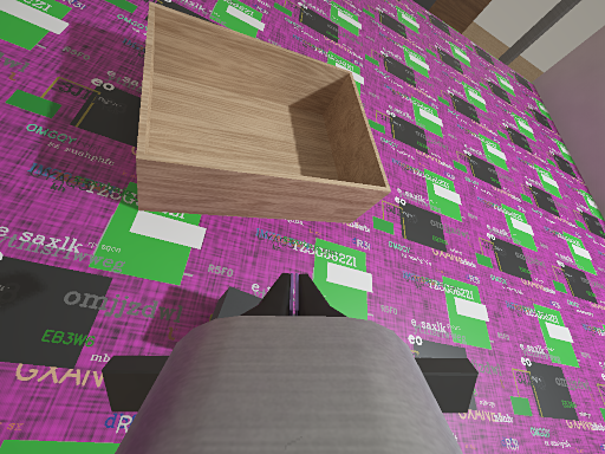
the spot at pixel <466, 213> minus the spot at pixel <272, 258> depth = 17.5cm
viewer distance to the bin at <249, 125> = 32.6cm
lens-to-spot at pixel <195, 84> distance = 31.8cm
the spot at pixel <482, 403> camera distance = 30.2cm
